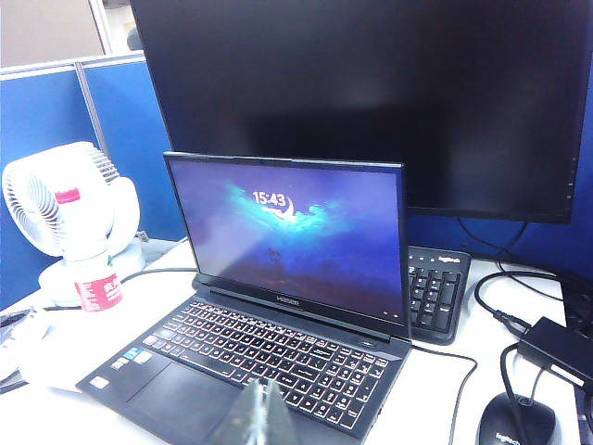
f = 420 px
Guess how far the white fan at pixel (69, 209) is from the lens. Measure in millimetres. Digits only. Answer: 610
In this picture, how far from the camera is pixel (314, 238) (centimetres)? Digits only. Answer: 53.1
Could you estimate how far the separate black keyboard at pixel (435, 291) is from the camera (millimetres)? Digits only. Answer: 585
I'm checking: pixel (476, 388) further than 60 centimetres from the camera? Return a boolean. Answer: False
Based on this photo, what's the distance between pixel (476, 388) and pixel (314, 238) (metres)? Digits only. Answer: 0.250
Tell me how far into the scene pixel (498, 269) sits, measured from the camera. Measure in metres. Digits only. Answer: 0.689
